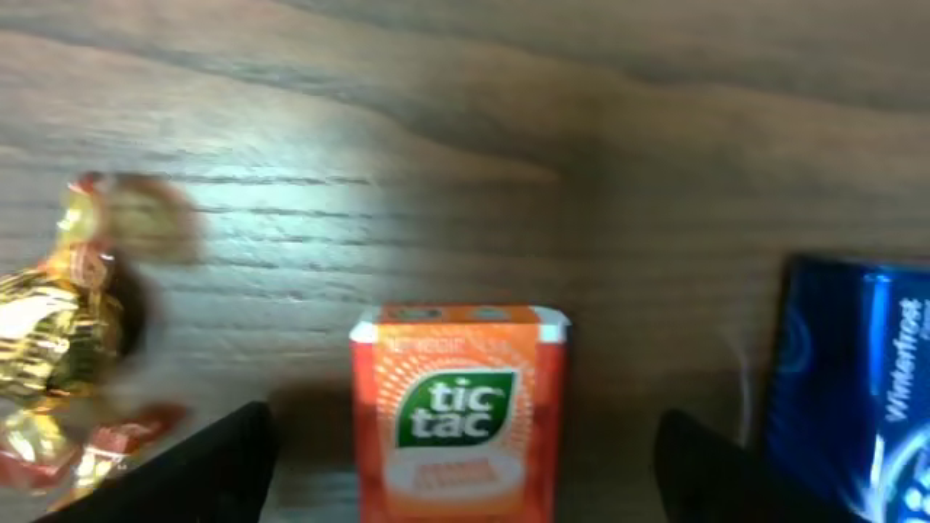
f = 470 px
Is the separation between the blue mint box at (847, 416) and the tool tip below 2 inches? (yes/no) -> No
The gripper should point straight at the orange box at (459, 363). How far must it move in each in-plane direction? -> 0.0 inches right, 0.9 inches up
